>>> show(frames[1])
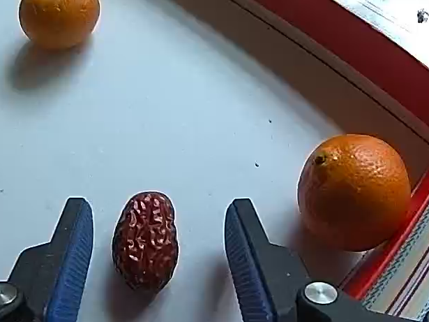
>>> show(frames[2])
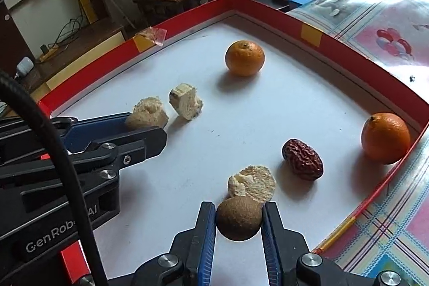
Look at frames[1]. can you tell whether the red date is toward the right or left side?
left
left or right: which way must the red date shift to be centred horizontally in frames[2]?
left
